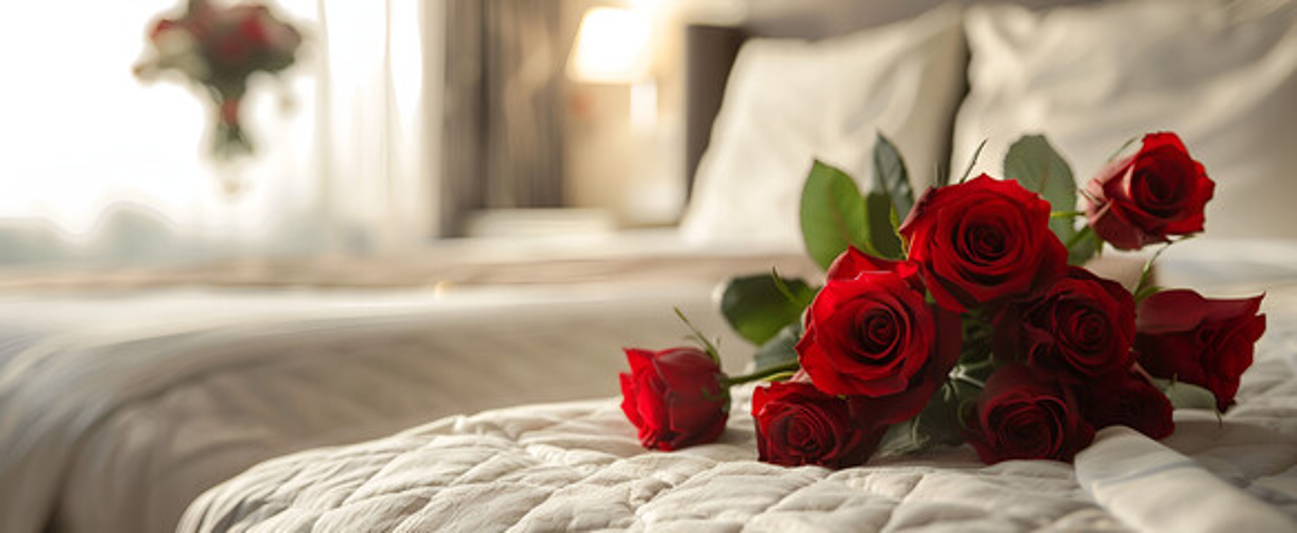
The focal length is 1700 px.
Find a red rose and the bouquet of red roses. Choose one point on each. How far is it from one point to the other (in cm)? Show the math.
Red rose: at (982, 243), depth ≈ 71.7 cm
Bouquet of red roses: at (964, 320), depth ≈ 75.9 cm
Offset across the image ≈ 3.4 cm
Depth offset = 75.9 − 71.7 = 4.2 cm
Total distance = √(offset across the image² + depth offset²) = √(3.4² + 4.2²) = 5.4 cm
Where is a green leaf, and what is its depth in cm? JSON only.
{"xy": [831, 214], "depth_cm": 82.0}
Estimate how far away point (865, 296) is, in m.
0.723
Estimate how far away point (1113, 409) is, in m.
0.739
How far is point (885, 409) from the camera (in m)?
0.728
